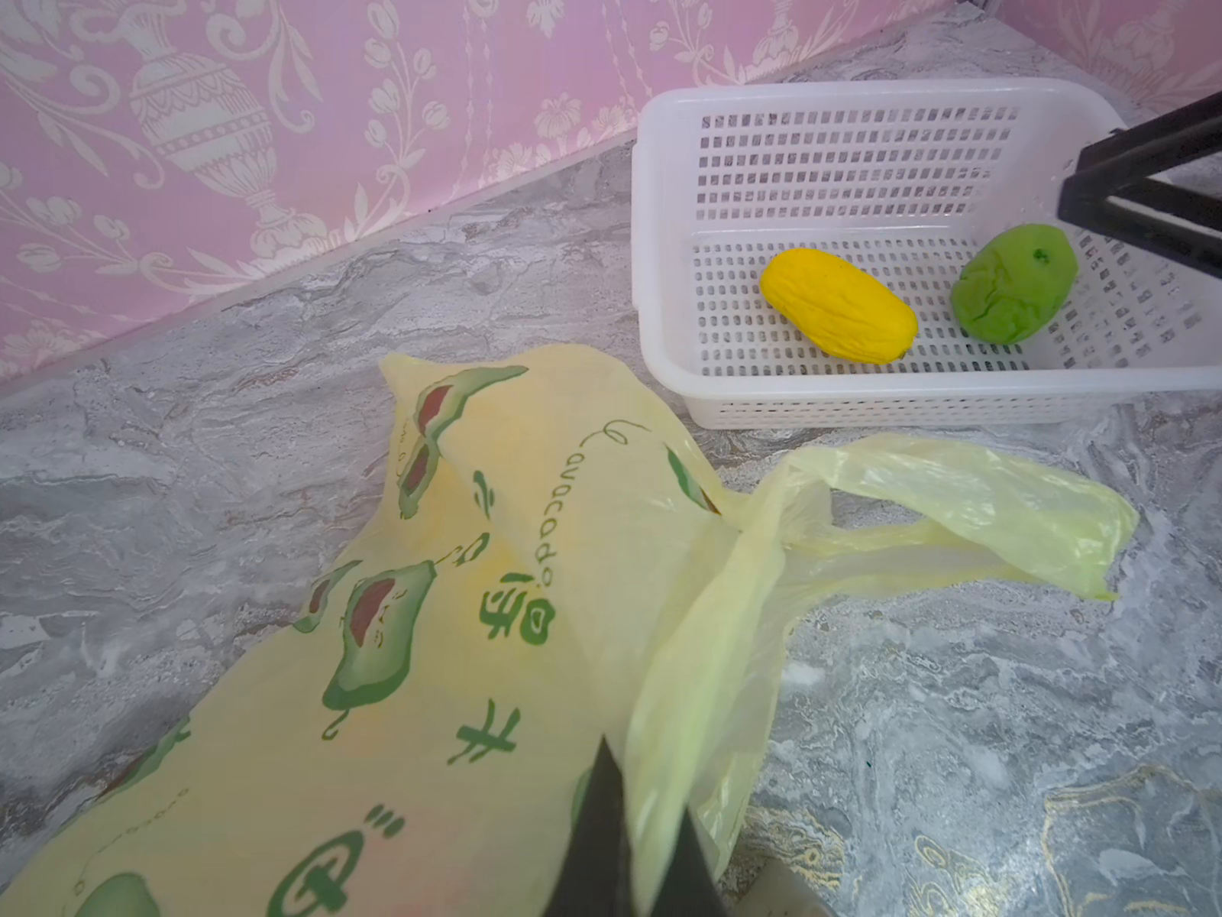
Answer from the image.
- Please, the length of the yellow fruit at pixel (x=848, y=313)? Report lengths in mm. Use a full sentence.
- In the real world, the longest dimension of the yellow fruit at pixel (x=848, y=313) is about 116 mm.
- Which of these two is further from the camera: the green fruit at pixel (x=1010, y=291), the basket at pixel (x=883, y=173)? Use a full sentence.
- Given the green fruit at pixel (x=1010, y=291) and the basket at pixel (x=883, y=173), the farther one from the lens is the basket.
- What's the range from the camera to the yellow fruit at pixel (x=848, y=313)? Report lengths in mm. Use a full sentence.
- The depth of the yellow fruit at pixel (x=848, y=313) is 374 mm.
